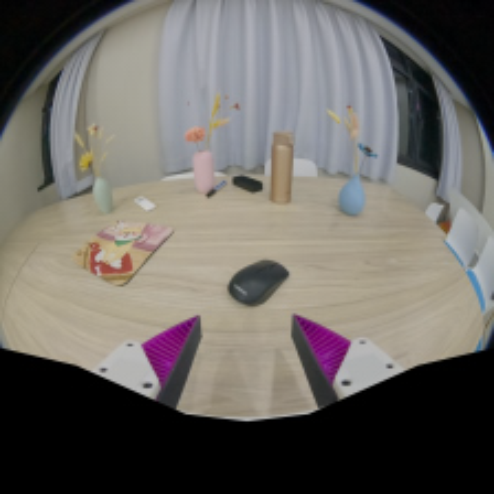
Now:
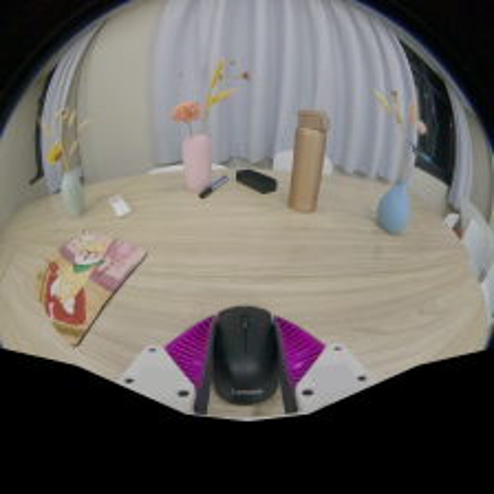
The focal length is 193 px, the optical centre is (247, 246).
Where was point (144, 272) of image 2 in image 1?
[173, 240]
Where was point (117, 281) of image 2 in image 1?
[155, 245]
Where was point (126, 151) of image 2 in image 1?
[136, 161]
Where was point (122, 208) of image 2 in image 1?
[148, 205]
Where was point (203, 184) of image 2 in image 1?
[209, 187]
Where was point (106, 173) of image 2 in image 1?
[118, 180]
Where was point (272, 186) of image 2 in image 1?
[259, 187]
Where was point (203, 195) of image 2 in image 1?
[209, 195]
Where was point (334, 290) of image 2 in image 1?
[294, 245]
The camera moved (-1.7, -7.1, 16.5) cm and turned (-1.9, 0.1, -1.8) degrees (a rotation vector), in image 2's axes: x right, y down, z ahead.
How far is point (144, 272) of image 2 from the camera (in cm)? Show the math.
Match in image 1: (173, 240)
Lens distortion: too large to triangulate
Estimated depth: about 24.9 cm
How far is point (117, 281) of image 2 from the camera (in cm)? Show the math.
Match in image 1: (155, 245)
Lens distortion: too large to triangulate
Estimated depth: about 22.7 cm
